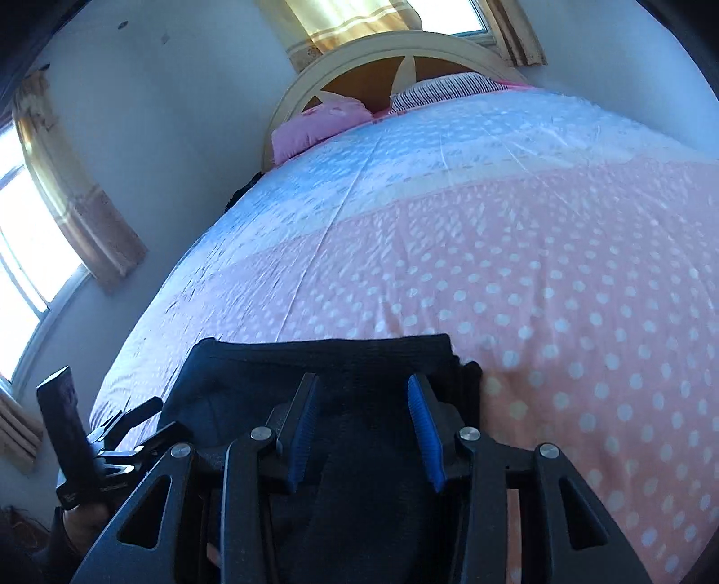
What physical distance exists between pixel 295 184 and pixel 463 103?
29.18 inches

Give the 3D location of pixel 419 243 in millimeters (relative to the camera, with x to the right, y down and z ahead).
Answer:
(58, -65, 265)

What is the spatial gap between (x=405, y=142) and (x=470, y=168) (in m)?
0.326

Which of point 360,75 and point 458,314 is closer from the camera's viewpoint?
point 458,314

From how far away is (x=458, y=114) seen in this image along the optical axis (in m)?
0.645

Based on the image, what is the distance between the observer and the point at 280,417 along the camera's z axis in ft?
0.303

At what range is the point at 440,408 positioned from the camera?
93 mm

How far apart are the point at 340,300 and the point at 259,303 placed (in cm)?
13.8

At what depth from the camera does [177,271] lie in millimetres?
762

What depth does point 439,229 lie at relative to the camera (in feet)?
0.884

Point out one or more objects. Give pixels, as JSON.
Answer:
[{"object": "pants", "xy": [324, 364]}, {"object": "curtained window", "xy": [27, 252]}]

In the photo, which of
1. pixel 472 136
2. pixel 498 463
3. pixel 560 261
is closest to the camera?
pixel 498 463

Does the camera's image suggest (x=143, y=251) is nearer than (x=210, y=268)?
No

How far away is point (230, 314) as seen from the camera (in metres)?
0.360

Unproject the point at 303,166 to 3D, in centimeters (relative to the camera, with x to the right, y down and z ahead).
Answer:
(-22.0, -53.6, 91.9)

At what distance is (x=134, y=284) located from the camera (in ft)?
3.944

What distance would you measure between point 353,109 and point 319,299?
132.8 cm

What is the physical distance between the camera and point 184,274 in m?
0.673
